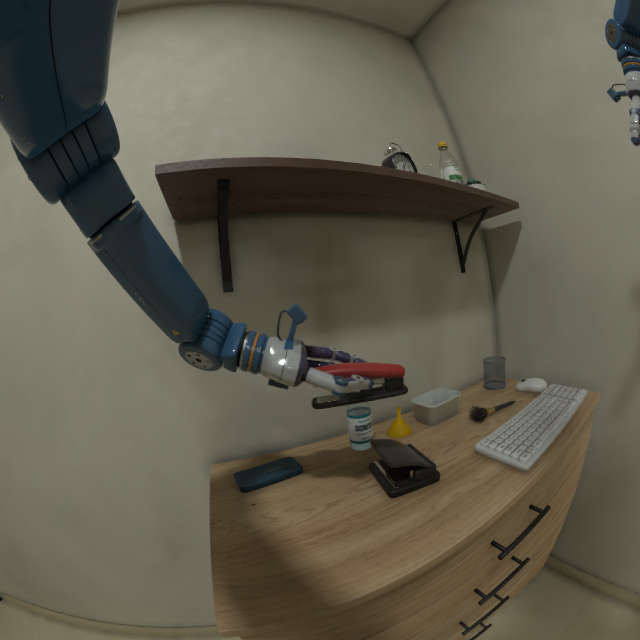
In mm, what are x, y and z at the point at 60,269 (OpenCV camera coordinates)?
(-635, -124, 452)

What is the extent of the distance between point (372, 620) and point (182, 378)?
1.973ft

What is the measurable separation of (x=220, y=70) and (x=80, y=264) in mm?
718

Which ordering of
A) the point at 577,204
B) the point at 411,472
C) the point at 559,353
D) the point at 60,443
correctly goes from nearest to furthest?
1. the point at 411,472
2. the point at 60,443
3. the point at 577,204
4. the point at 559,353

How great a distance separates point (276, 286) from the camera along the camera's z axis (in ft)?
2.108

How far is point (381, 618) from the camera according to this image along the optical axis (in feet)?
0.742

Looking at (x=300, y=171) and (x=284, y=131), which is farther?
(x=284, y=131)

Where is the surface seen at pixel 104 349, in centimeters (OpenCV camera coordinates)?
(-49.9, 6.8, 49.8)

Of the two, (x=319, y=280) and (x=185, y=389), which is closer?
(x=185, y=389)

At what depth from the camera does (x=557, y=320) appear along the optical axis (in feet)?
2.176

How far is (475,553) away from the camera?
0.288 metres

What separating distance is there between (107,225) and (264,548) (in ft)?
1.496

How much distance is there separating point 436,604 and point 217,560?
391mm

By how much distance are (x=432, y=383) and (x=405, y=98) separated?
1093mm

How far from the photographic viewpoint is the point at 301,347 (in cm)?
38.2

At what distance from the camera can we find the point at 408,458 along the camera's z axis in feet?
1.344

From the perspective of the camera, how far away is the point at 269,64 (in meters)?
0.632

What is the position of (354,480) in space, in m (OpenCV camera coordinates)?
(0.066, 0.308, 0.464)

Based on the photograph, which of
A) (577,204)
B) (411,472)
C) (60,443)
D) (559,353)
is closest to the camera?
(411,472)

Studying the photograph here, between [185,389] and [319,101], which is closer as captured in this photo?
[185,389]

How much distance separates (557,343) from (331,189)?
0.850 meters

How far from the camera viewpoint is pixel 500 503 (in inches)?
11.61

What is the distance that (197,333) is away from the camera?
0.332m
